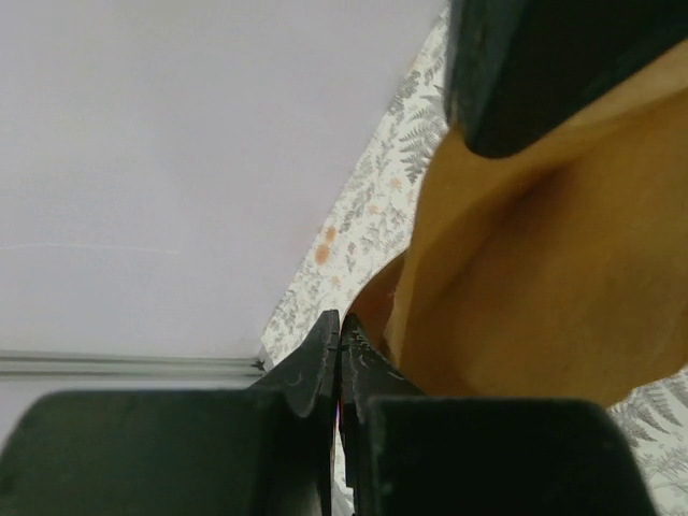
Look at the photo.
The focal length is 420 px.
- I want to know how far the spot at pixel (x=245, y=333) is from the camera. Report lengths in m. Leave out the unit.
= 0.839
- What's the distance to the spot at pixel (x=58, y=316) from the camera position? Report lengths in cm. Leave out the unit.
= 61.7
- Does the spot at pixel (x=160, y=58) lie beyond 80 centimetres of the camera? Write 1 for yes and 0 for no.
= 0
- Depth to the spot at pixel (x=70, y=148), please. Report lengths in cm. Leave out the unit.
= 50.8
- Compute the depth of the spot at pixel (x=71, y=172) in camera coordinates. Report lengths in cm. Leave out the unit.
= 52.3
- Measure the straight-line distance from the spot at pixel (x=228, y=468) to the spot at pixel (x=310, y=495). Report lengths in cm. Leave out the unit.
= 3.7
